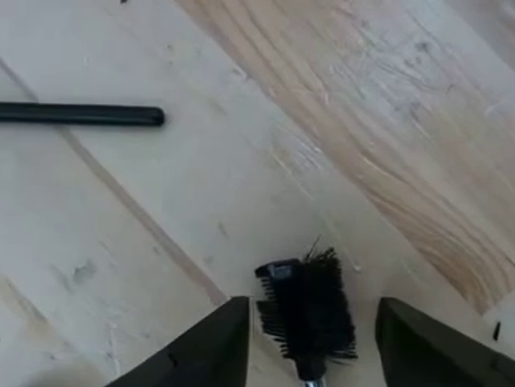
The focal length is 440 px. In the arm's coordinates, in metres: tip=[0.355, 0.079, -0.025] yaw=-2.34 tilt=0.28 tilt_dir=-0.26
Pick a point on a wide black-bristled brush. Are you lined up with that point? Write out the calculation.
Wide black-bristled brush: pixel (305, 314)
Where the gripper would land: (317, 315)
Gap right in the picture ≈ -0.002 m
Gap up in the picture ≈ 0.005 m
Picture right, in the arm's axes = (cos(yaw), sin(yaw)) = (cos(-2.34), sin(-2.34)) = (-0.696, -0.718)
Picture up, in the arm's axes = (-sin(yaw), cos(yaw)) = (0.718, -0.696)
Move = gap right × picture right + gap up × picture up = -0.002 × (-0.696, -0.718) + 0.005 × (0.718, -0.696) = (0.005, -0.002) m
New position = tip + move = (0.355, 0.079) + (0.005, -0.002) = (0.360, 0.077) m
Length of the move = √(0.005² + (-0.002)²) = 0.005 m
Lined up (within 0.02 m)? 0.005 < 0.02, so yes
